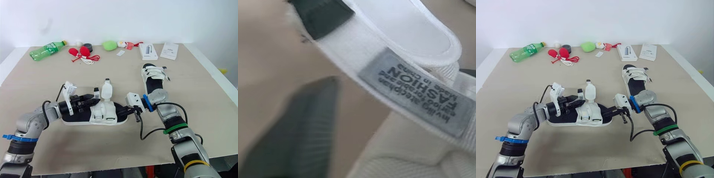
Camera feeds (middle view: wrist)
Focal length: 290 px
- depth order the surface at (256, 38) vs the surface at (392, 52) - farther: the surface at (256, 38)
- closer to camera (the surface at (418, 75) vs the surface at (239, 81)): the surface at (418, 75)
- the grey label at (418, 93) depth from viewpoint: 0.09 m
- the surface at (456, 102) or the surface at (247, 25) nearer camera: the surface at (456, 102)
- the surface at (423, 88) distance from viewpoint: 0.09 m
